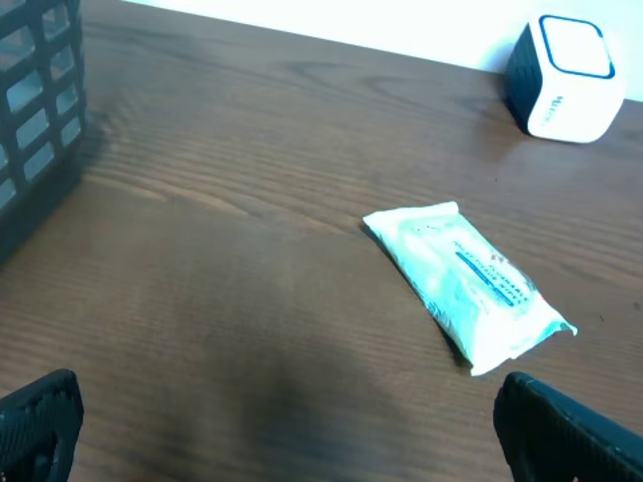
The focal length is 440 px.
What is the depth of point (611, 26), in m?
0.512
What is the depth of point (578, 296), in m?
0.309
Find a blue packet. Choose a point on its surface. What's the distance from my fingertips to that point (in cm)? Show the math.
Where the fingertips would meet: at (281, 395), depth ~ 9.5 cm
Blue packet: at (489, 308), depth ~ 24.8 cm
Ahead = object depth - fingertip depth = 24.8 - 9.5 = 15.3 cm
Right of the fingertips ~ 11.7 cm
Down from the fingertips ~ 0.5 cm
Distance = sqrt(ahead**2 + right**2 + down**2) = sqrt(15.3**2 + 11.7**2 + 0.5**2) = 19.3 cm
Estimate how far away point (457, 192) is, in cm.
37.2
